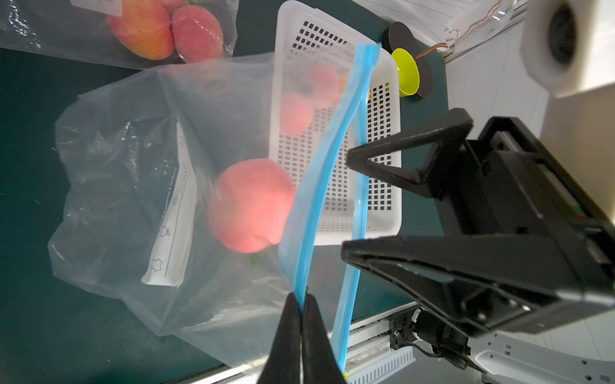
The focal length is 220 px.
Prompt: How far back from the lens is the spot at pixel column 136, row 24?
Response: Around 26.2 cm.

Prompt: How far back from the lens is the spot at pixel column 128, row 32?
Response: Around 26.1 cm.

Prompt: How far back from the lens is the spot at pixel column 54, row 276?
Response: Around 25.3 cm.

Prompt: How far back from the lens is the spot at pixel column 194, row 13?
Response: Around 27.4 cm.

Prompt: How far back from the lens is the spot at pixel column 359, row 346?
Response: Around 46.2 cm.

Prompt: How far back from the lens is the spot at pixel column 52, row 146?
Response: Around 25.8 cm.

